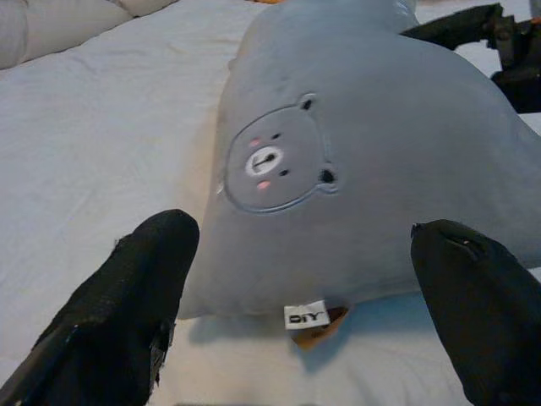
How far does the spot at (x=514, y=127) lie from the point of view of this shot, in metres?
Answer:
It's 0.191 metres away.
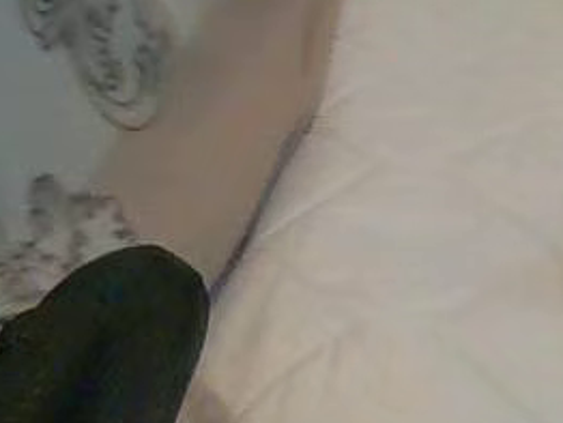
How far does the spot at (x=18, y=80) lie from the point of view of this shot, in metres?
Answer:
It's 0.312 metres away.
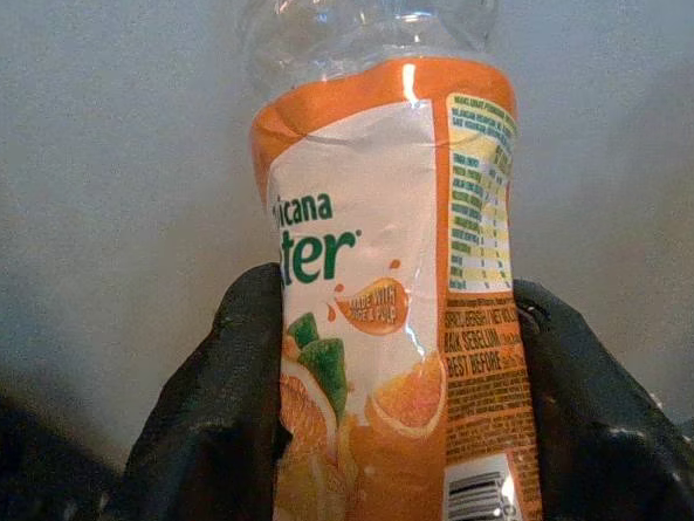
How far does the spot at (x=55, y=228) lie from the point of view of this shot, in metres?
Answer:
It's 0.267 metres away.
